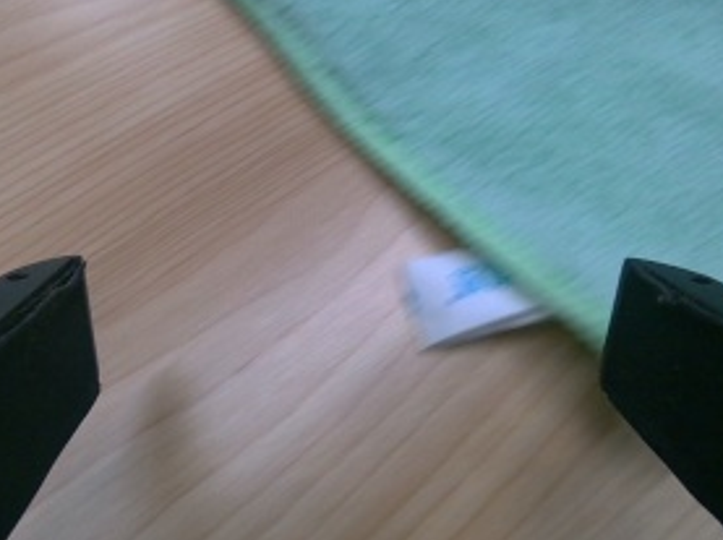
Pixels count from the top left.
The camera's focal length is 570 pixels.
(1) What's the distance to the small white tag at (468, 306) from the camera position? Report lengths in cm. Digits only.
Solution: 12.3
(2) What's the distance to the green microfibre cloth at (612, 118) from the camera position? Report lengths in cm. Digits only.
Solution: 14.3
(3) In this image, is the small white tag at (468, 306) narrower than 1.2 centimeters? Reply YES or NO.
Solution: NO.
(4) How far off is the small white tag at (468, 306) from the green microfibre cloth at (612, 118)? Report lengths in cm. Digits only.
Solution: 6.6
